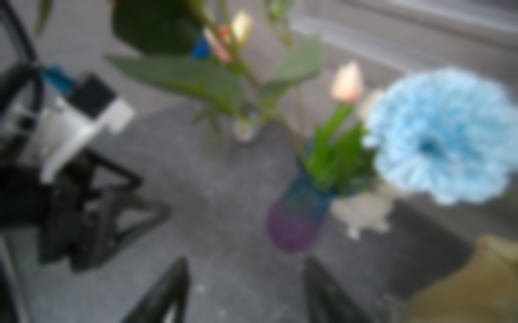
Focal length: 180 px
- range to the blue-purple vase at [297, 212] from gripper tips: 9 in.
